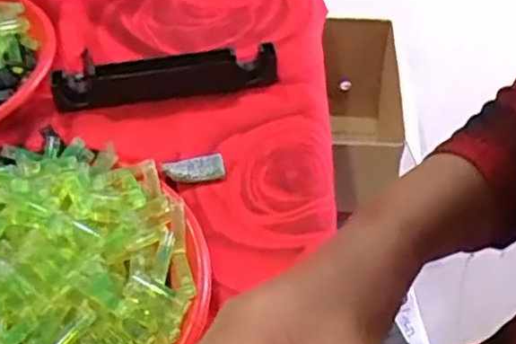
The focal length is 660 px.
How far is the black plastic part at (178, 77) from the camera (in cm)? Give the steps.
Edge pixels: (50, 87), (277, 59)
Real size ≈ 19.9 cm
Apparent size = √((277 - 50)² + (87 - 59)²) = 229 px
Depth = focal length · real size / apparent size = 660 · 19.9 / 229 = 57.4 cm
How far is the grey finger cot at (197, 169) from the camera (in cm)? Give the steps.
Edge pixels: (162, 174), (225, 165)
Real size ≈ 5.0 cm
Apparent size = √((225 - 162)² + (174 - 165)²) = 64 px
Depth = focal length · real size / apparent size = 660 · 5.0 / 64 = 51.6 cm
